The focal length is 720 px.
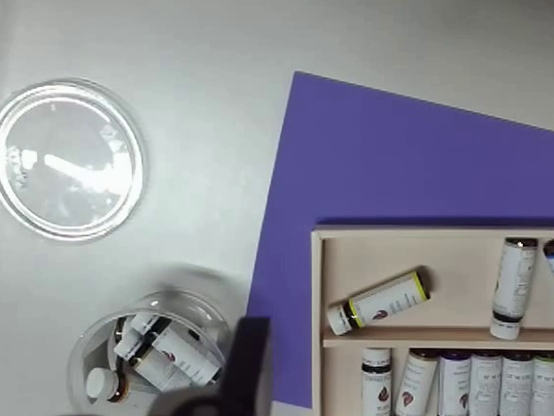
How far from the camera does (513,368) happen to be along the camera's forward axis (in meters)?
0.532

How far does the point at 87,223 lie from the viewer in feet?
1.844

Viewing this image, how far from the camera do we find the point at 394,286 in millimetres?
533

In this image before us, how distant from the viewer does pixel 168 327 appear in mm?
525

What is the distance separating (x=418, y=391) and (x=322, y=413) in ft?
0.264

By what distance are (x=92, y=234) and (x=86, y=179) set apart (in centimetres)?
4.3

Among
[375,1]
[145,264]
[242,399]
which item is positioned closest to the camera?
[242,399]

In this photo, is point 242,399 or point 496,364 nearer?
point 242,399

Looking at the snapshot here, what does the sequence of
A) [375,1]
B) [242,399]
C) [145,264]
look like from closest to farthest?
[242,399] < [375,1] < [145,264]

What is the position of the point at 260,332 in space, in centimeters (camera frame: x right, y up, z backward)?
(-0.3, -2.6, -14.8)

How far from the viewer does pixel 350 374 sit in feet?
1.838

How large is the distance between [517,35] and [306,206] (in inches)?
7.72

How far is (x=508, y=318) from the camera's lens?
52.7 cm

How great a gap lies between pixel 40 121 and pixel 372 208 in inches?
10.01

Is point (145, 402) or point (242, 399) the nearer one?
point (242, 399)

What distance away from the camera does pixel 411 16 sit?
1.698ft

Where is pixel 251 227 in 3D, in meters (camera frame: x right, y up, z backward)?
(-0.019, -0.015, -0.552)

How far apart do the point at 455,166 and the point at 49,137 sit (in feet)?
0.996

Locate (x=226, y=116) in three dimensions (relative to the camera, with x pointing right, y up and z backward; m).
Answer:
(-0.036, 0.066, -0.540)

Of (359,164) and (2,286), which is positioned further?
(2,286)

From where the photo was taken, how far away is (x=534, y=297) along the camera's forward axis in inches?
21.27

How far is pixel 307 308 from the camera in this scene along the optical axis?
1.837 ft

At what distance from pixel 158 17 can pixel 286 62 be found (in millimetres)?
96
